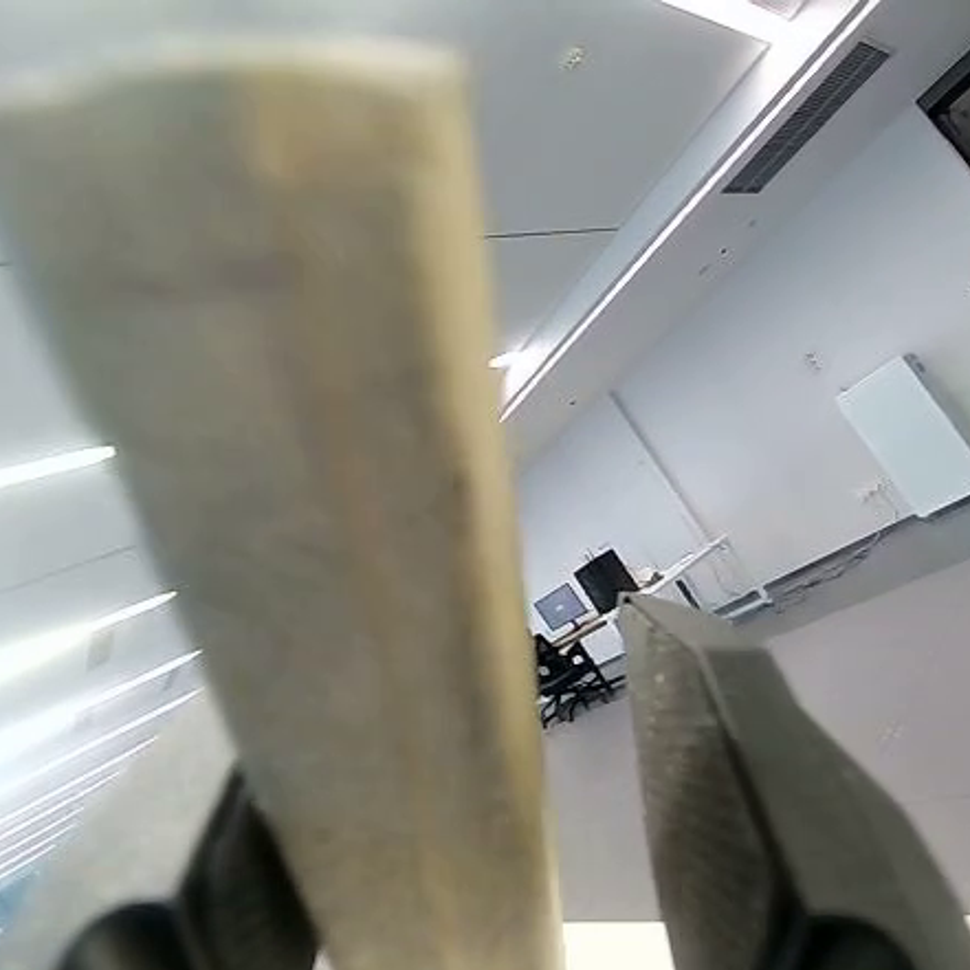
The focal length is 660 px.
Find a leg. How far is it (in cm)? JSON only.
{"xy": [309, 553], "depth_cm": 5.3}
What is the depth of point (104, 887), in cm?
5.7
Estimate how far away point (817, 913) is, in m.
0.057
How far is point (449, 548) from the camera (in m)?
0.056
